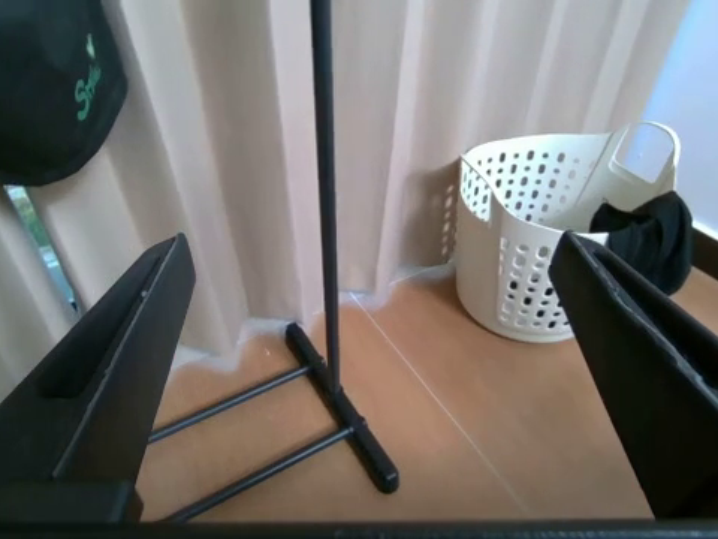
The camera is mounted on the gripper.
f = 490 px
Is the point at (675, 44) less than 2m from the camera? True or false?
true
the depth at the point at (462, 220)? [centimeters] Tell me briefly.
Measured from the camera, the point at (462, 220) is 101.9cm away.
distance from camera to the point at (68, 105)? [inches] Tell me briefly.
The range from the camera to the point at (68, 105) is 19.3in.
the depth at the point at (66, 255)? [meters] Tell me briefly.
The z-distance from the camera to the point at (66, 255) is 0.691m.
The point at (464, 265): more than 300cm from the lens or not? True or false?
false
